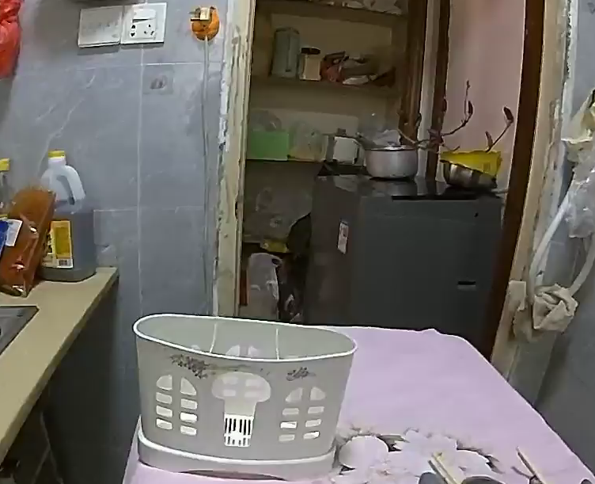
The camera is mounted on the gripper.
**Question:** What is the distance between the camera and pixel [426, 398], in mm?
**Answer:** 562 mm

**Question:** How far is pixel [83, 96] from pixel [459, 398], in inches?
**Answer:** 33.7 in

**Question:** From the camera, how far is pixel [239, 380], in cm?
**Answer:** 36.9 cm

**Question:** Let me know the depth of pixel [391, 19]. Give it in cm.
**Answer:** 216.6 cm

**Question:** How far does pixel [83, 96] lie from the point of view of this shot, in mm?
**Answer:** 880 mm

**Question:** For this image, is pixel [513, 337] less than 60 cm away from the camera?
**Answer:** Nope

